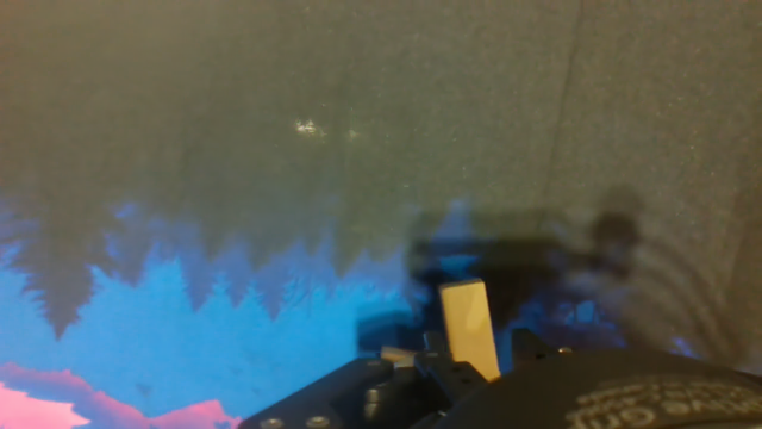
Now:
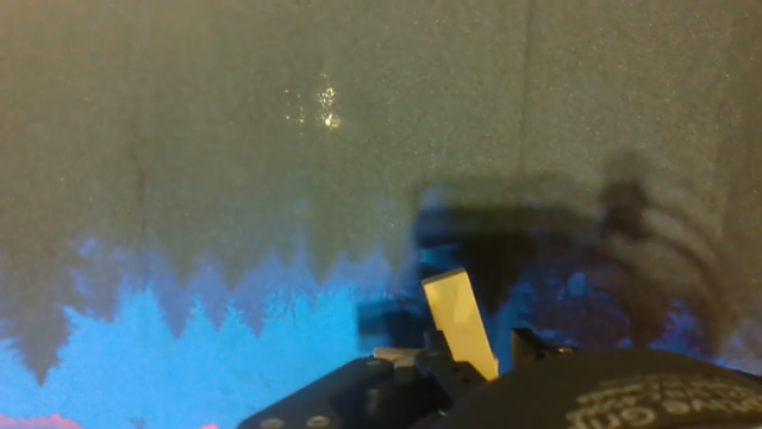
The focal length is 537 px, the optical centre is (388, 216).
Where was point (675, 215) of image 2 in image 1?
[688, 257]
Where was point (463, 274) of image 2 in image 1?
[480, 284]
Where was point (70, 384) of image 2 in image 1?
[85, 342]
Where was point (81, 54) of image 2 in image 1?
[146, 29]
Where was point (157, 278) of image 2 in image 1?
[185, 251]
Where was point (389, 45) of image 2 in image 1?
[437, 60]
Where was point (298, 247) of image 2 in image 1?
[323, 239]
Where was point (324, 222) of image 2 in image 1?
[351, 218]
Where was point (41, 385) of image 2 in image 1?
[57, 339]
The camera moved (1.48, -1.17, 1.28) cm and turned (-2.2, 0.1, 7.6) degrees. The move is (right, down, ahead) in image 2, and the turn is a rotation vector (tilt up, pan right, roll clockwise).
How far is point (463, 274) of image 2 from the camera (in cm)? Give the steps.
Same point in image 1: (480, 284)
Lens distortion: small
Without the rotation = (480, 284) rotated by (2.2, -0.1, -7.6) degrees = (485, 251)
Disparity in y = 251 - 274 = -23 px
Pixels from centre = 251 - 216 = 35 px
Depth = (focal length * move down - pixels from centre * move ahead) / disparity = (537 * (-1.17) - 35 * 1.28) / (-23) = (-628.29 - 44.8) / (-23) = -673.09 / (-23) = 29.3 cm
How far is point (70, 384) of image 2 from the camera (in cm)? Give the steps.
Same point in image 1: (85, 342)
Lens distortion: small
Without the rotation = (85, 342) rotated by (2.2, -0.1, -7.6) degrees = (104, 359)
Disparity in x = 104 - 70 = 34 px
Pixels from centre = 104 - 388 = -284 px
Depth = (focal length * move right - pixels from centre * move ahead) / disparity = (537 * 1.48 - (-284) * 1.28) / 34 = (794.76 - (-363.52)) / 34 = 1158.28 / 34 = 34.1 cm
